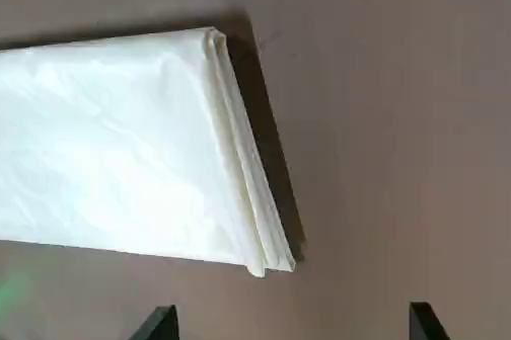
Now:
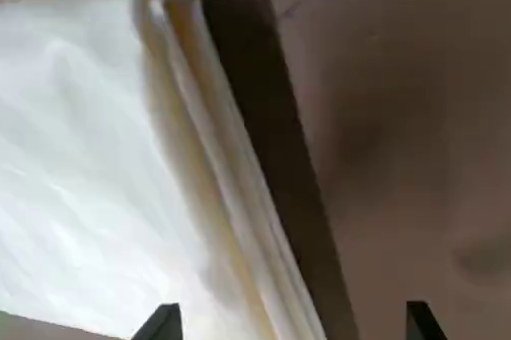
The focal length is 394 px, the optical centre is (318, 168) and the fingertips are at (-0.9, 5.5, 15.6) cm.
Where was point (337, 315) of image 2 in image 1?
[289, 219]
